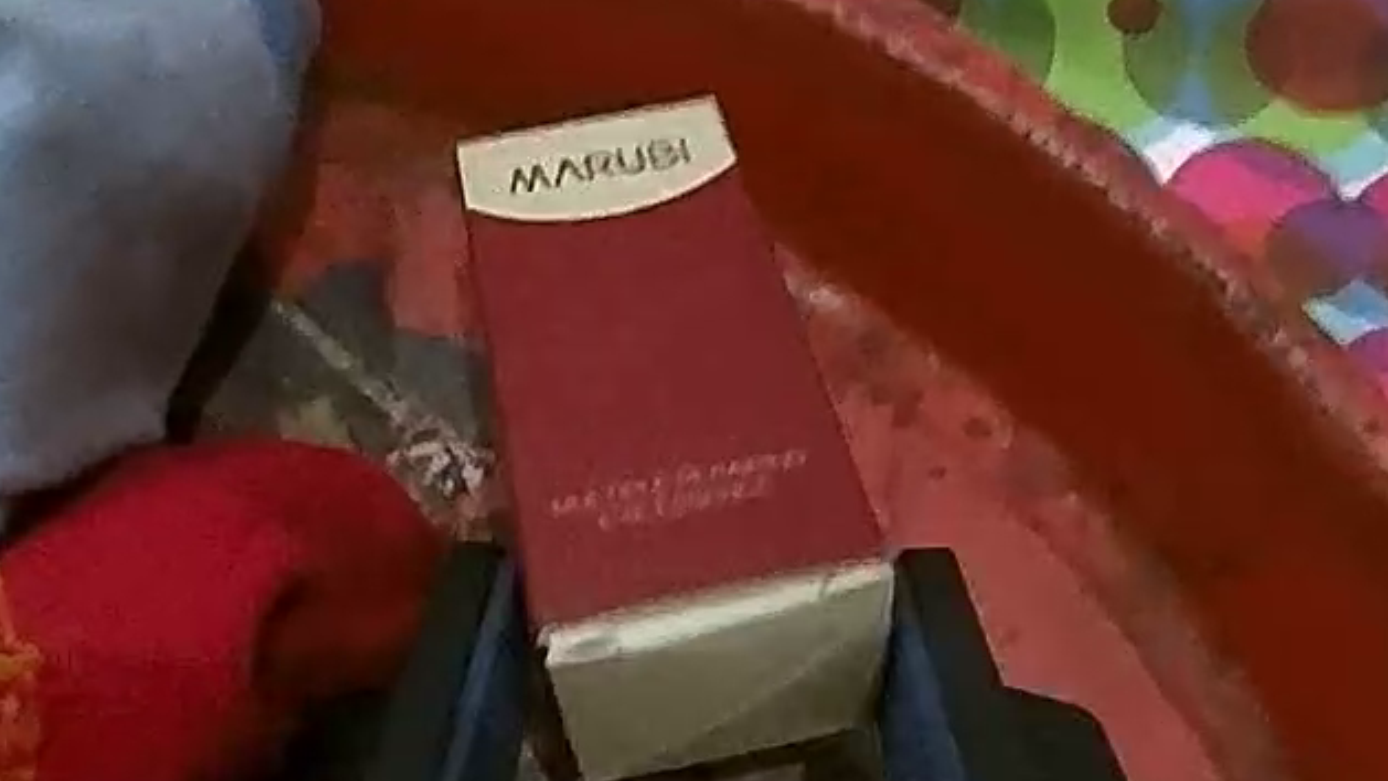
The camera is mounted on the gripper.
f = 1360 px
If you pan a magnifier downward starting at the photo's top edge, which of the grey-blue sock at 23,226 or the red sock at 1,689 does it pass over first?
the grey-blue sock
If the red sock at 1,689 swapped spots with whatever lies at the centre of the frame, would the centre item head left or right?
left
